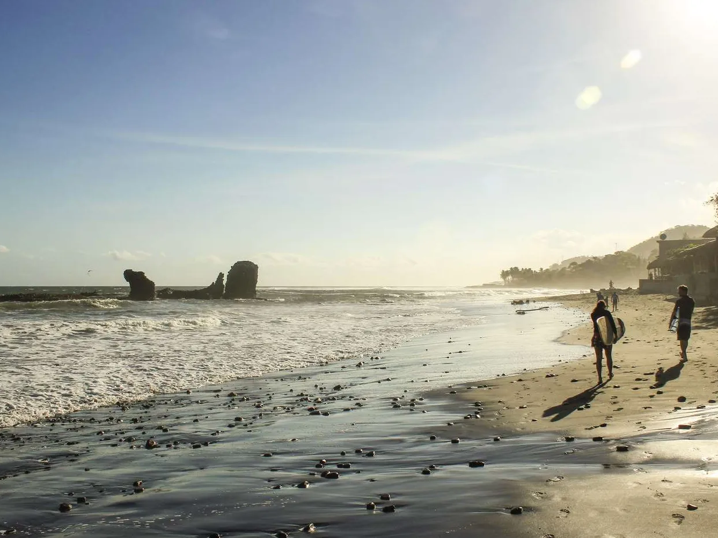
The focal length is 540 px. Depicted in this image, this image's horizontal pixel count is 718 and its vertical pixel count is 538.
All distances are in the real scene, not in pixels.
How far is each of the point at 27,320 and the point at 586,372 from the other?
37.6 meters

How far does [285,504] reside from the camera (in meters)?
6.26

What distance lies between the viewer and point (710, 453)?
22.0 feet

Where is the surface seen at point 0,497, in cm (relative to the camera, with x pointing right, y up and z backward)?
(-467, -299, -698)

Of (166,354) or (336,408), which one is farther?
(166,354)

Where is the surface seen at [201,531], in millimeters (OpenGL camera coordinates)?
(-1621, -2704, -5525)

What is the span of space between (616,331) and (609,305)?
44.1m

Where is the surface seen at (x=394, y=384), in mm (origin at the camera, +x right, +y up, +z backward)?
(1041, -3410, -15839)

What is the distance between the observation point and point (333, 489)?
22.1 ft

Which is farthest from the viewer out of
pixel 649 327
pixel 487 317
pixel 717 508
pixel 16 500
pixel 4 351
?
pixel 487 317

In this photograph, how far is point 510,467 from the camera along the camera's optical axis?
23.4ft

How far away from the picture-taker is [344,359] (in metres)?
22.7

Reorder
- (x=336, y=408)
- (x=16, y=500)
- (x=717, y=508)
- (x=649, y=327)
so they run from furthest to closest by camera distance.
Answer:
(x=649, y=327)
(x=336, y=408)
(x=16, y=500)
(x=717, y=508)

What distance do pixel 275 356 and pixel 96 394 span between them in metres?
8.94

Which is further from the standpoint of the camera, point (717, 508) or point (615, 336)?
point (615, 336)

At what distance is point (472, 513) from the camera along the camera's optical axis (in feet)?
18.1

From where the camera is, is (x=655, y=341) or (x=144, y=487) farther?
(x=655, y=341)

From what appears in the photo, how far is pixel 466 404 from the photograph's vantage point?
12.4 meters

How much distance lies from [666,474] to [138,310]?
2107 inches

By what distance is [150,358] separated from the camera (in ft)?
70.7

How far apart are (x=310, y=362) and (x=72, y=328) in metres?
16.8

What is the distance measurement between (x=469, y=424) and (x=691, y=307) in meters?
10.0

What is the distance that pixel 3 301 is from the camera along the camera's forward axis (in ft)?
210
